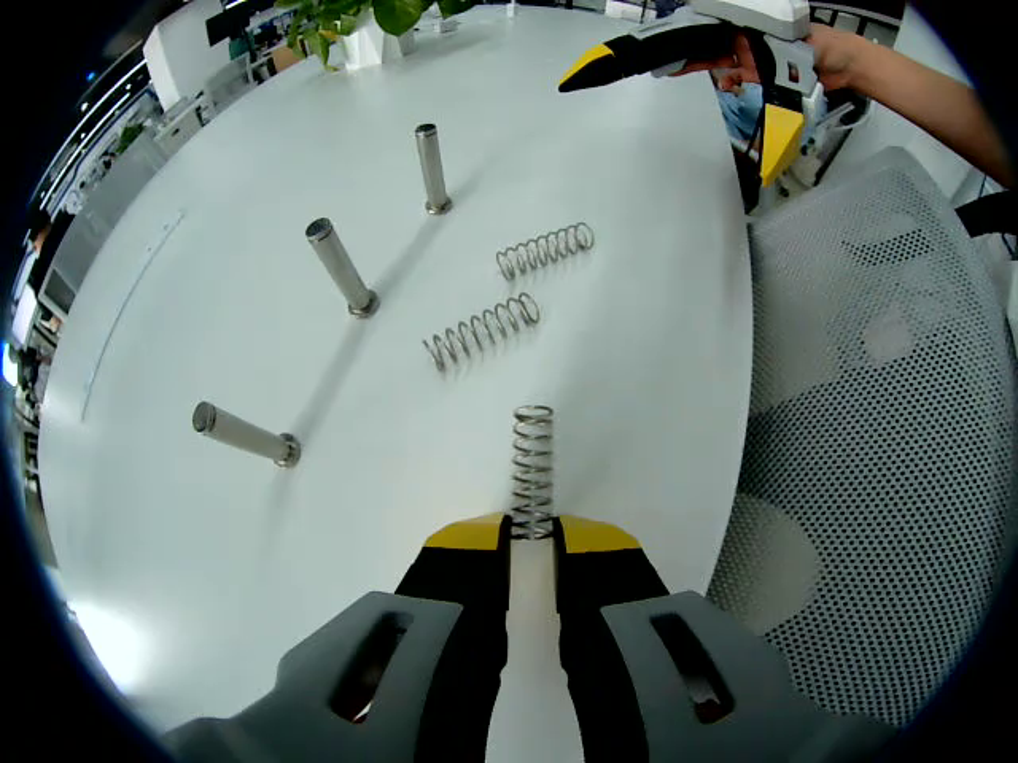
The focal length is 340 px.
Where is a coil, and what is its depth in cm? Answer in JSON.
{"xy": [482, 329], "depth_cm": 15.5}
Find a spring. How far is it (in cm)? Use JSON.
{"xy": [528, 255], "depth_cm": 17.1}
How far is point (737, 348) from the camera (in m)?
0.157
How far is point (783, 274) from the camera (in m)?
0.172
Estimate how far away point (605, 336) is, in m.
0.156
